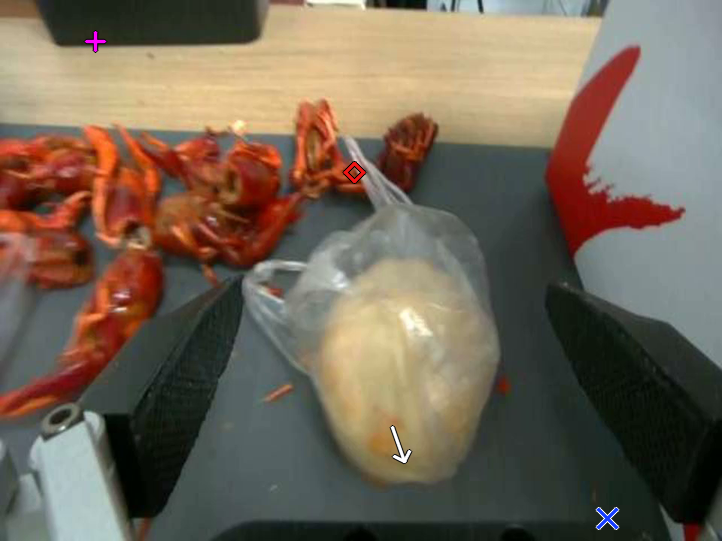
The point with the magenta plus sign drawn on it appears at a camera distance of 39.6cm.
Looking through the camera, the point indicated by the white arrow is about 14.8cm away.
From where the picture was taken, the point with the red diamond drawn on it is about 25.8cm away.
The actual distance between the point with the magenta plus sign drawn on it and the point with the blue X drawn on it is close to 53.7cm.
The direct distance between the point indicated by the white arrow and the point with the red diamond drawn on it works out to 15.8cm.
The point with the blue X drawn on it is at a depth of 15.7cm.
